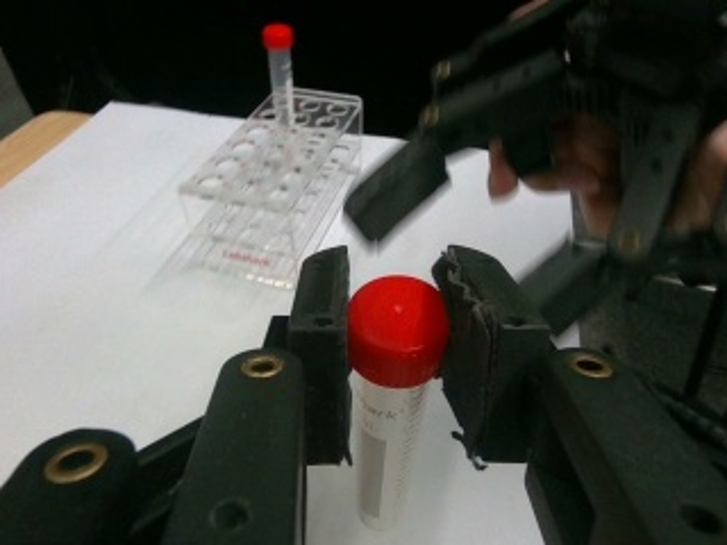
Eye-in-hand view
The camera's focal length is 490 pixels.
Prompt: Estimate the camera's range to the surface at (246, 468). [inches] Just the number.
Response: 2.1

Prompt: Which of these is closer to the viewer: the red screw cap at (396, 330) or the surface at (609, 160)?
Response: red screw cap at (396, 330)

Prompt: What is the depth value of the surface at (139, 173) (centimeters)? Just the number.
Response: 45.6

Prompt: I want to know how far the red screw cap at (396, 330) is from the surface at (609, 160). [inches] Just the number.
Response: 5.6

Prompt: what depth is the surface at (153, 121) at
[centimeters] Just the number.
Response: 52.6

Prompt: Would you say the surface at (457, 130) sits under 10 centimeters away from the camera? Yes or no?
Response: No.

